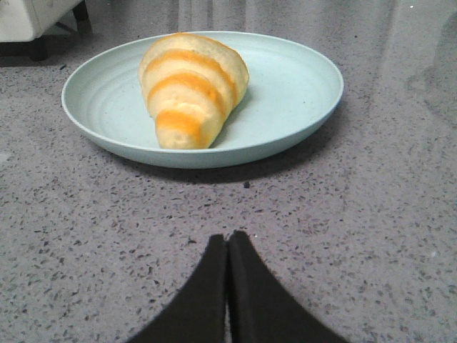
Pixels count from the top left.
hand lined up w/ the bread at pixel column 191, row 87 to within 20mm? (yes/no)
no
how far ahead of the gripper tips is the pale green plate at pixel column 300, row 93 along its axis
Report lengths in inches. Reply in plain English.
Only counting the approach direction, the pale green plate at pixel column 300, row 93 is forward of the fingertip plane by 7.3in.
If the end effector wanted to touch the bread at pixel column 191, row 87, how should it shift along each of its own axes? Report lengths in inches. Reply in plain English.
Using the gripper's own axes, the move from the fingertips to the bread at pixel column 191, row 87 is 1.0in to the left, 1.5in up and 5.1in forward.
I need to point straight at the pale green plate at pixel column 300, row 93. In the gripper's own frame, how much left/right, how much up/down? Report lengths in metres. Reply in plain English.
The in-plane displacement from the gripper axis to the pale green plate at pixel column 300, row 93 amounts to 0.058m to the right and 0.025m up.
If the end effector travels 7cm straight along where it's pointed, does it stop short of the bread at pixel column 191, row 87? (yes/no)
yes
